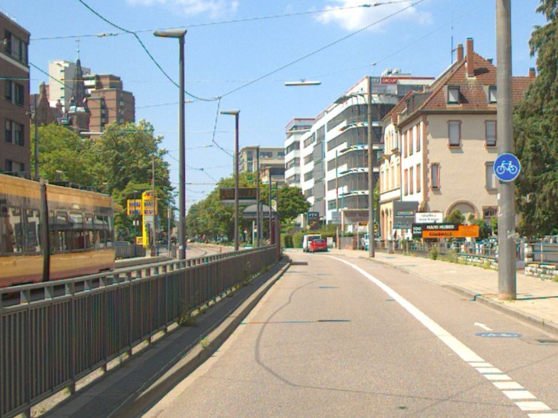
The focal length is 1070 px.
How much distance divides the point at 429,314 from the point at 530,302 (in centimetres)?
310

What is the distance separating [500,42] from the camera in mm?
23788

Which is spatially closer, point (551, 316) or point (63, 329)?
point (63, 329)

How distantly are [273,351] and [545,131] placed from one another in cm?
3755

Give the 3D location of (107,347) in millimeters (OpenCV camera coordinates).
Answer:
(-1696, 1307, 10760)

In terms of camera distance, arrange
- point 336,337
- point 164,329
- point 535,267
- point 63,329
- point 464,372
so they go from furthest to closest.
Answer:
1. point 535,267
2. point 336,337
3. point 164,329
4. point 464,372
5. point 63,329

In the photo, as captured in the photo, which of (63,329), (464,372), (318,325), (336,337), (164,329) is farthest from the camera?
(318,325)

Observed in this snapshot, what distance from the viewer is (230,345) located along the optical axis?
15.1 m

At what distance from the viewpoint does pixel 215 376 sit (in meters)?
11.5

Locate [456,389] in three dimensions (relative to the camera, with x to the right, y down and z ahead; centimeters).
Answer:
(172, 167, 1023)

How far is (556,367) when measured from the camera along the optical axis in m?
12.1

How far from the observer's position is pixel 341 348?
48.0 feet

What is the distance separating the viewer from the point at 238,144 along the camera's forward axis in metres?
30.3

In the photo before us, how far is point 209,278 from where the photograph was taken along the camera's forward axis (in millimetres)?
21032

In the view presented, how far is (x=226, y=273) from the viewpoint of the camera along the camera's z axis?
24770 millimetres

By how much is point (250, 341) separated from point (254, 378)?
4.36 meters

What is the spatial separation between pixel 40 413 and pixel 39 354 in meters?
0.43

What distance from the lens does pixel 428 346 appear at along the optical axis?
15.1 meters

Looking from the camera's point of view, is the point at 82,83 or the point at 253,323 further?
the point at 82,83

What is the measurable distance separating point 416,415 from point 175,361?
4.11 m

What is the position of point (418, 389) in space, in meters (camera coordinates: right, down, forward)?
(1.36, 1.68, 10.36)

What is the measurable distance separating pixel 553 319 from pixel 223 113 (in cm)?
1415

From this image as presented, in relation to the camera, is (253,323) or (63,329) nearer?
(63,329)
